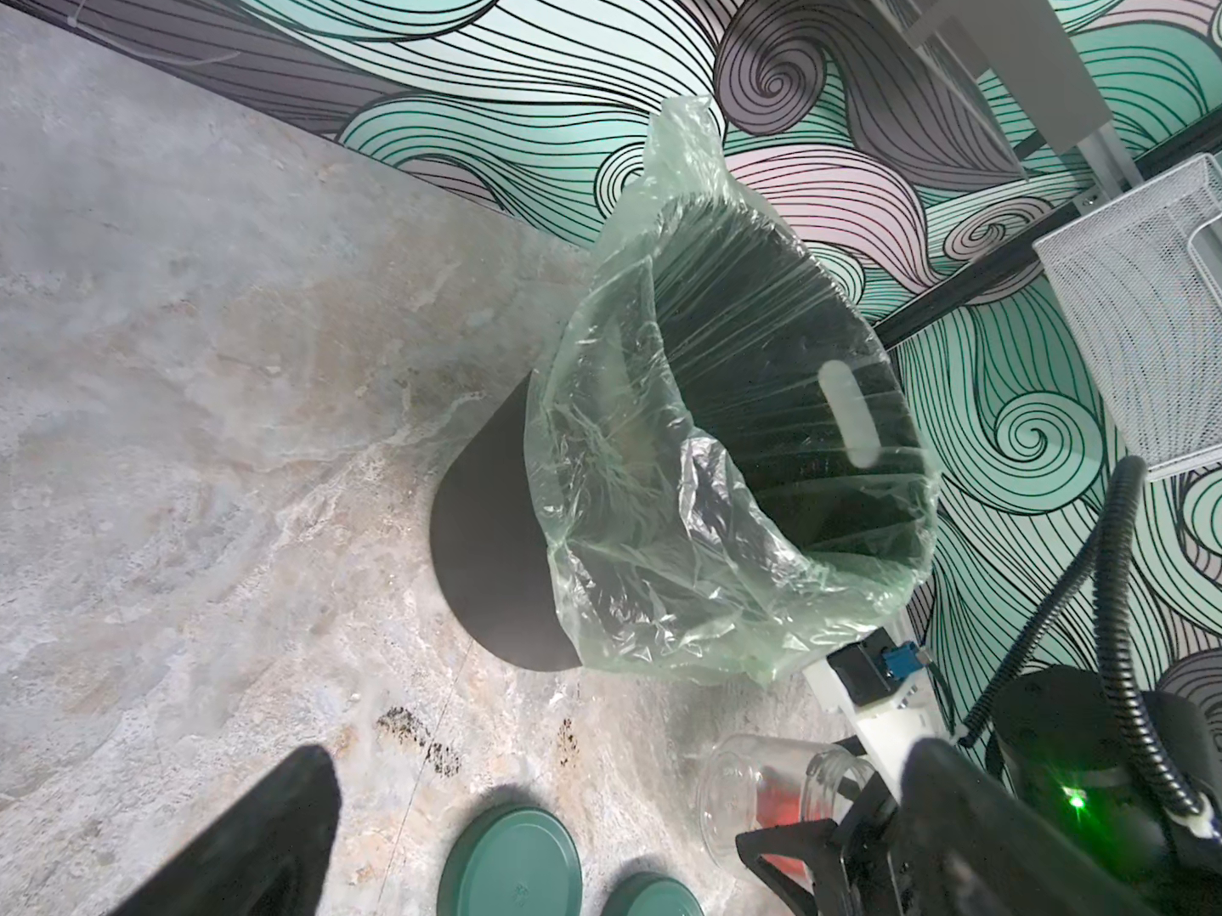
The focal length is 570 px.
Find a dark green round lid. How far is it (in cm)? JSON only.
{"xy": [513, 880], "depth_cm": 33.1}
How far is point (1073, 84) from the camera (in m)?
0.375
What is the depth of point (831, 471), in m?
0.342
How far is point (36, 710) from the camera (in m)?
0.253
